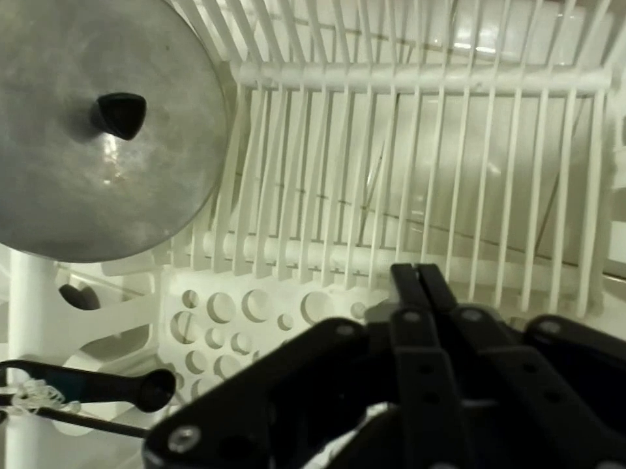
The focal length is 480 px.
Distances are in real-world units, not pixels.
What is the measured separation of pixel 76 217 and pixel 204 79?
4.38 inches

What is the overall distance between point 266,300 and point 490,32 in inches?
9.07

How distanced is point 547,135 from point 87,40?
264mm

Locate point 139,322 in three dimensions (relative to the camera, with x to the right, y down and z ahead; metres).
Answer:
(-0.124, 0.063, 0.347)

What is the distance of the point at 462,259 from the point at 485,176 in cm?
5.4

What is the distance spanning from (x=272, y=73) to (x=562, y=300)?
23.5cm

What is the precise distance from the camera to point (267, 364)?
10.7 centimetres

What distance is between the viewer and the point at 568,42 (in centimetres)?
26.9

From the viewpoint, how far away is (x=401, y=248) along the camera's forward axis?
311 mm

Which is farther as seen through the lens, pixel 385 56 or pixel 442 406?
pixel 385 56

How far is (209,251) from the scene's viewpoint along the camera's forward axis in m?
0.343

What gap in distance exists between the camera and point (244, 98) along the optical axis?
337 mm

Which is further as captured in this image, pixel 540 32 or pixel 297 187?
pixel 297 187

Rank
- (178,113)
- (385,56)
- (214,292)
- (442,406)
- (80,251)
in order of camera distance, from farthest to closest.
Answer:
1. (214,292)
2. (385,56)
3. (178,113)
4. (80,251)
5. (442,406)

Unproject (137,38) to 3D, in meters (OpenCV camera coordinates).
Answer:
(-0.096, -0.108, 0.267)

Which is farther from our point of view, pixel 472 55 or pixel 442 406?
pixel 472 55

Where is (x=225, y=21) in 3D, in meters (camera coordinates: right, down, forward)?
(-0.054, -0.132, 0.299)

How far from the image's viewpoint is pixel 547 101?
282 millimetres

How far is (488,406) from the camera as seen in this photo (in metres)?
0.095

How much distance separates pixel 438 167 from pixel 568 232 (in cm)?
8.8

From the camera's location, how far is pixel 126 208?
0.273 metres

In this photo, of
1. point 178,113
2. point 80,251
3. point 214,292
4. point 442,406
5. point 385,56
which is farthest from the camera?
point 214,292

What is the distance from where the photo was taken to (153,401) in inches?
13.50
